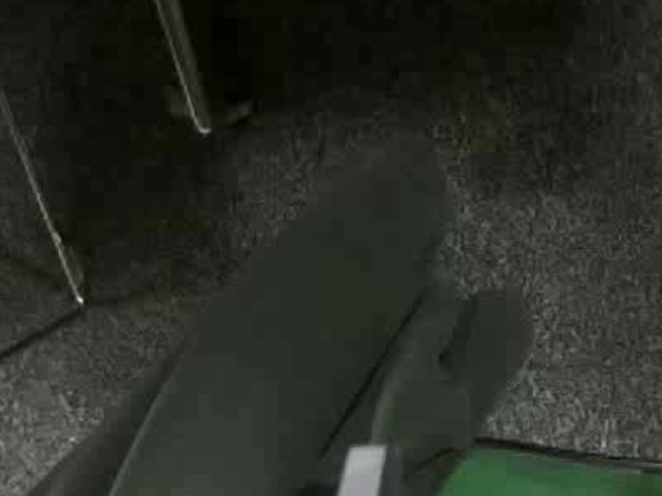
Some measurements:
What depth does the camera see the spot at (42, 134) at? 1.42 metres
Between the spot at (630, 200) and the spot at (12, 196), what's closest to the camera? the spot at (630, 200)
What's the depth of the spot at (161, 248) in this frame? 1.42 metres
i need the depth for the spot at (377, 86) 1.26 metres
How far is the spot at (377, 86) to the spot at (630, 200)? 0.30 metres
